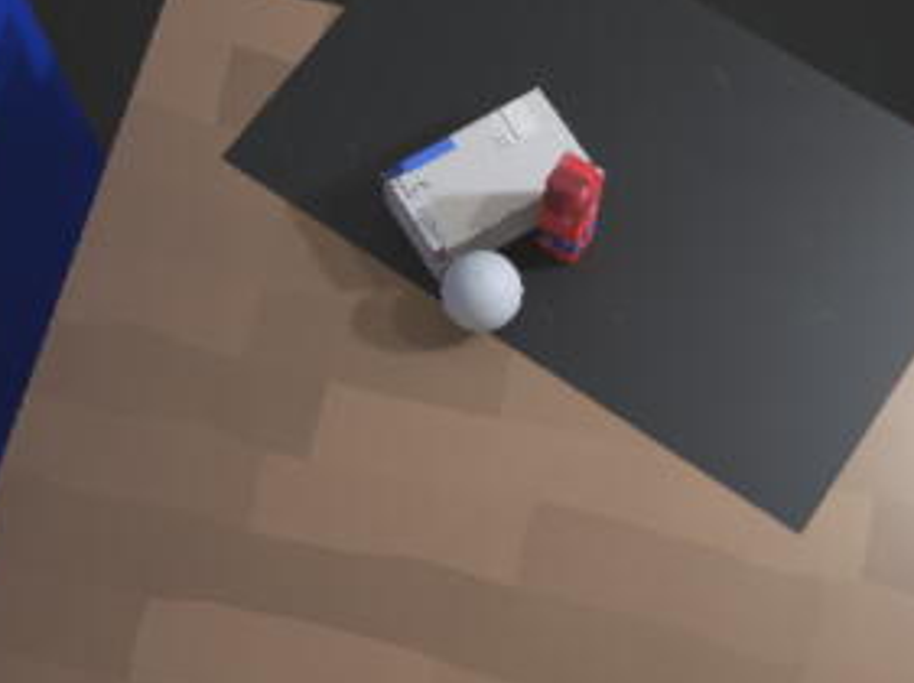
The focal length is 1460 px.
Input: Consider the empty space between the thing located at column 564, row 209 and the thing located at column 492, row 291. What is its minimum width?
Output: 3.5 cm
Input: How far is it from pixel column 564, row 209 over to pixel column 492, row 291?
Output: 7.4 cm
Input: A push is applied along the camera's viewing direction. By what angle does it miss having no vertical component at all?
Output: 70°
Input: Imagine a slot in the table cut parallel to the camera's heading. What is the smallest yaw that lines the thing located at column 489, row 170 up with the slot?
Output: 59°
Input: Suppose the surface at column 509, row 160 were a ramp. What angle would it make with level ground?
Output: 0°
